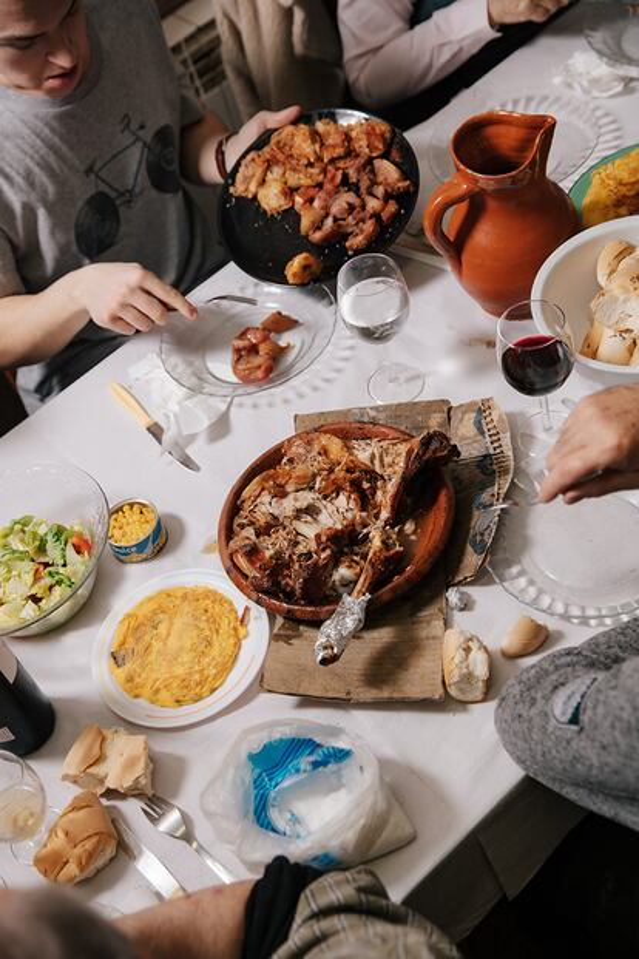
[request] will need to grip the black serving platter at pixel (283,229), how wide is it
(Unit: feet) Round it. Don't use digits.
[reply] One foot
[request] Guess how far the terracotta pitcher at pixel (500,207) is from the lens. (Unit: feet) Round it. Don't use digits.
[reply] Six feet
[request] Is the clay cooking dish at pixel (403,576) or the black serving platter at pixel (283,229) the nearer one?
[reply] The clay cooking dish
